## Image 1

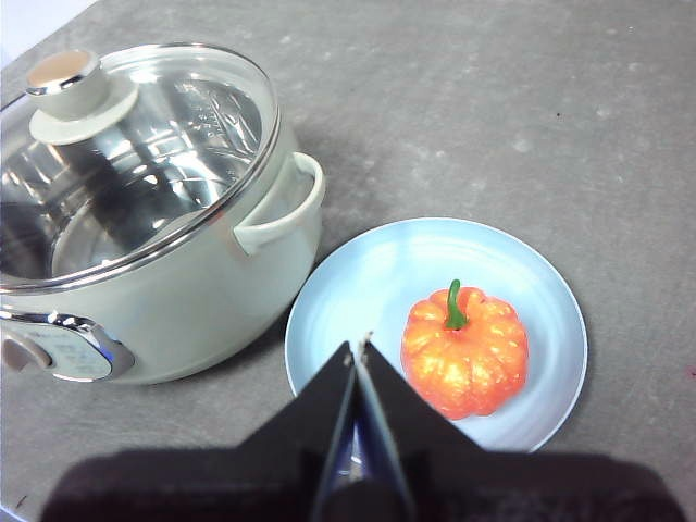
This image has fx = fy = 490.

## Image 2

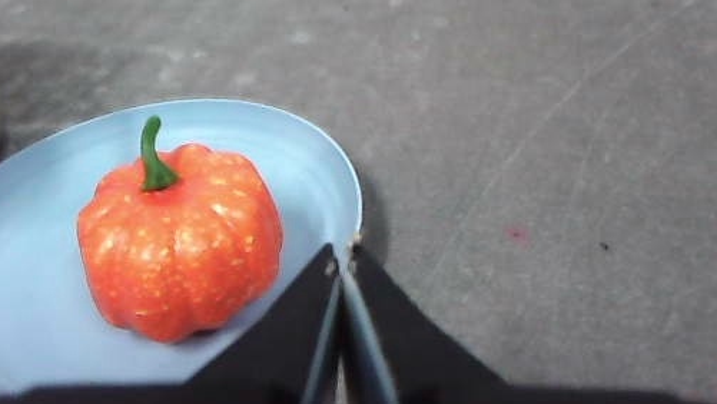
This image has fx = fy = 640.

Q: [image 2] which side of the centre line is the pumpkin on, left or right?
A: left
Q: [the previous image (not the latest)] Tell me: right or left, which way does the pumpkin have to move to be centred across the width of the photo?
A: left
